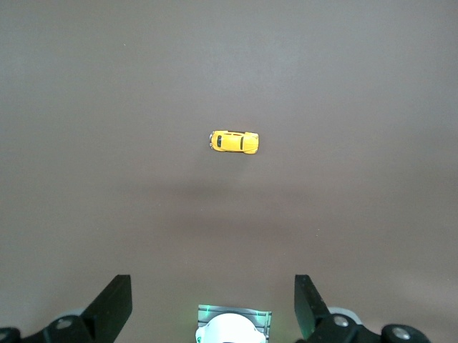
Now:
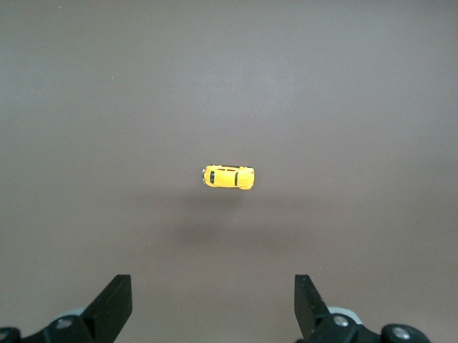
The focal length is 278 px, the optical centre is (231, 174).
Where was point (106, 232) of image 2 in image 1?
[119, 194]
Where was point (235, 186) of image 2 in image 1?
[241, 150]
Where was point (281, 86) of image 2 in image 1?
[286, 55]
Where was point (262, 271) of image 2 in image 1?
[264, 232]
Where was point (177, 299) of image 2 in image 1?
[184, 256]
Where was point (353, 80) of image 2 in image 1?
[356, 49]
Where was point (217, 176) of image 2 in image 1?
[223, 141]
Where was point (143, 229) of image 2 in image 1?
[153, 191]
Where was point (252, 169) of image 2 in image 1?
[256, 135]
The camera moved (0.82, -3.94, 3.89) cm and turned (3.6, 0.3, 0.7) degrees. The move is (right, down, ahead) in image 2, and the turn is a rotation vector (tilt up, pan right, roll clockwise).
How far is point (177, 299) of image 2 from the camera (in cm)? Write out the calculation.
Match in image 1: (184, 256)
Lens distortion: small
Without the rotation = (184, 256) rotated by (-3.6, -0.3, -0.7) degrees = (183, 276)
Disparity in y = 276 - 299 = -23 px
Pixels from centre = 276 - 174 = 102 px
Depth = (focal length * move down - pixels from centre * move ahead) / disparity = (278 * (-3.94) - 102 * 3.89) / (-23) = (-1095.32 - 396.78) / (-23) = -1492.1 / (-23) = 64.9 cm
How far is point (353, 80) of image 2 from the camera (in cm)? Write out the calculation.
Match in image 1: (356, 49)
Lens distortion: small
Without the rotation = (356, 49) rotated by (-3.6, -0.3, -0.7) degrees = (350, 68)
Disparity in y = 68 - 80 = -12 px
Pixels from centre = 68 - 174 = -106 px
Depth = (focal length * move down - pixels from centre * move ahead) / disparity = (278 * (-3.94) - (-106) * 3.89) / (-12) = (-1095.32 - (-412.34)) / (-12) = -682.98 / (-12) = 56.9 cm
